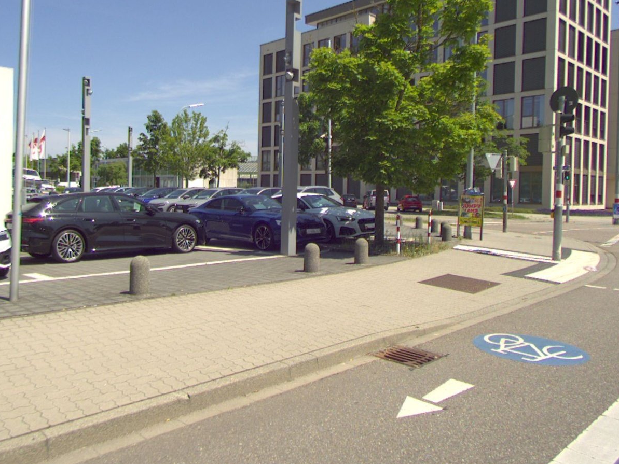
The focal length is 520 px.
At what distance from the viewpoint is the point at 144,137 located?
4838cm

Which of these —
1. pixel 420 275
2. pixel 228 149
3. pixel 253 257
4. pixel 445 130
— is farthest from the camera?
pixel 228 149

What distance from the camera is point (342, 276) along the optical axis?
845 cm

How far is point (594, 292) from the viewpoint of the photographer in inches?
334

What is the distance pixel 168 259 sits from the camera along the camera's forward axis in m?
10.4

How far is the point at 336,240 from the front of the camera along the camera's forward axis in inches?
587

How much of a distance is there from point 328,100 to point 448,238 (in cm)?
594

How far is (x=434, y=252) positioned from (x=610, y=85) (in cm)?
6205

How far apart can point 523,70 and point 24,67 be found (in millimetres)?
54422

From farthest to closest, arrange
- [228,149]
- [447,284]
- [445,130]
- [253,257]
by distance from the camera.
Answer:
[228,149], [445,130], [253,257], [447,284]

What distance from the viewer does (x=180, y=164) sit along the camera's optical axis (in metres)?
34.1

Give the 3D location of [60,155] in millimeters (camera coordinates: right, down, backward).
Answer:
(-36647, -10795, -70986)

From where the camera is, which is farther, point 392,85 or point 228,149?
point 228,149

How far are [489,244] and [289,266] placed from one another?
6717 mm

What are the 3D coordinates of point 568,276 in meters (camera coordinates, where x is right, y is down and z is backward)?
(4.48, 0.72, -9.98)

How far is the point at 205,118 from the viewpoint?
35.6 metres

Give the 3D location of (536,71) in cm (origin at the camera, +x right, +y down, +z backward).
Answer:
(2132, -1484, -5224)

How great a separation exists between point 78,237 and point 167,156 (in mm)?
25577

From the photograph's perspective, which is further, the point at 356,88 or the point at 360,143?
the point at 360,143

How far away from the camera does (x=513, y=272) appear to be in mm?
9896

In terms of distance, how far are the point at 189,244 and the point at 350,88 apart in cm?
509

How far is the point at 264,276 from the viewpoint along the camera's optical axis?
8103 millimetres

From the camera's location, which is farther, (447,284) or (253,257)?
(253,257)
